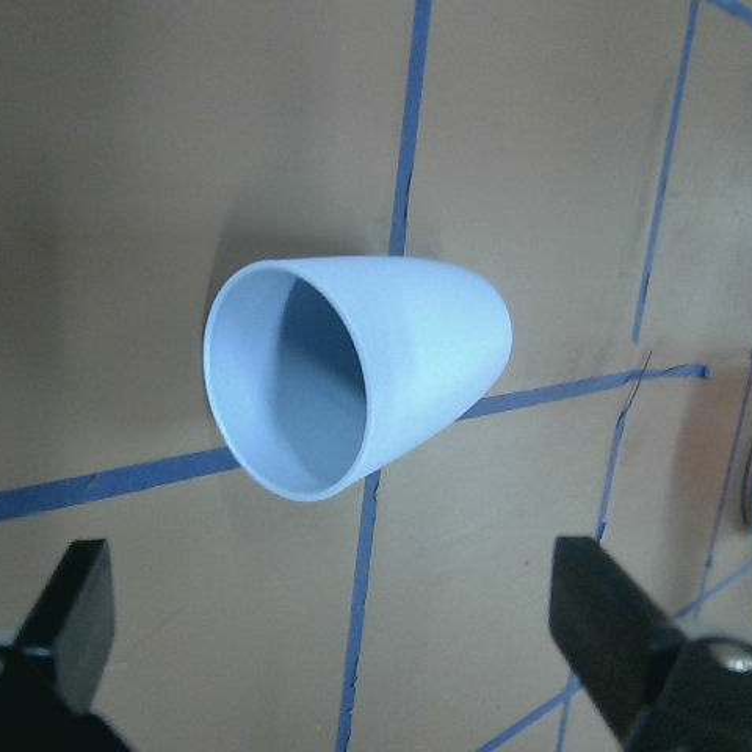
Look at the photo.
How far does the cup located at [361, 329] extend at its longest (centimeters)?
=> Roughly 11.1 cm at its longest.
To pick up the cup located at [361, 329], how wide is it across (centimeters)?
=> Maybe 7.4 cm.
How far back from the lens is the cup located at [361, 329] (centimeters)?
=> Roughly 21.5 cm from the viewpoint.
